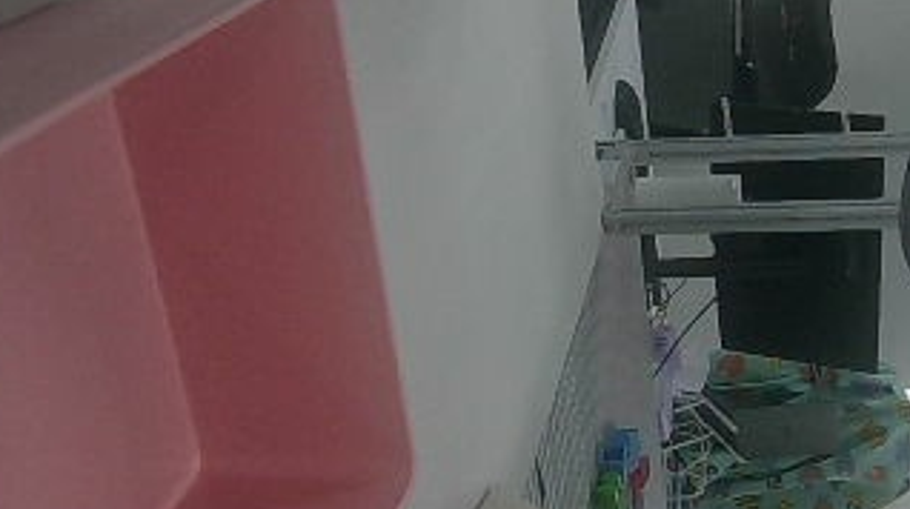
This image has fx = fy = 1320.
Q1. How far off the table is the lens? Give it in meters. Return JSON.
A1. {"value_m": 0.292}

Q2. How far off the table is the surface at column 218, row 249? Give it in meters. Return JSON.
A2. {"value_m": 0.033}

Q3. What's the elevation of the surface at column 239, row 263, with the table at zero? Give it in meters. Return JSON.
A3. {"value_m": 0.041}

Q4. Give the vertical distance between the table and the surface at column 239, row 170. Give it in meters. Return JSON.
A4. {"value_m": 0.051}

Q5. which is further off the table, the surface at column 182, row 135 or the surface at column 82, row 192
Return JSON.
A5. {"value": "surface at column 182, row 135"}

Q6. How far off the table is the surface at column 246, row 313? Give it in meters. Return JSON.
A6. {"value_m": 0.039}

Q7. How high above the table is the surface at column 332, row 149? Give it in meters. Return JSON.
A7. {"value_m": 0.092}

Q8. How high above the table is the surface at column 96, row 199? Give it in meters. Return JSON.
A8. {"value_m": 0.000}

